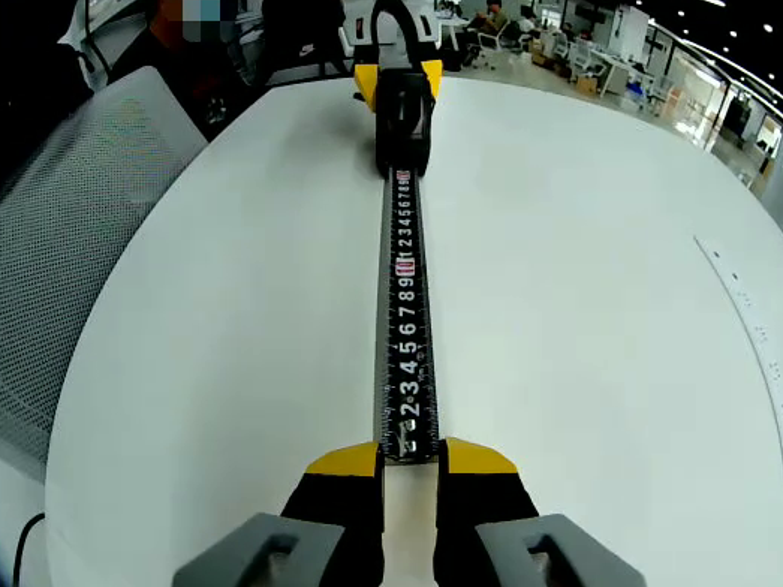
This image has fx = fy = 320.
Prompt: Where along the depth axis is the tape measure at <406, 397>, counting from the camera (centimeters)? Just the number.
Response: 12.9

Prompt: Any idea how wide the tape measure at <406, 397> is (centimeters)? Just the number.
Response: 2.3

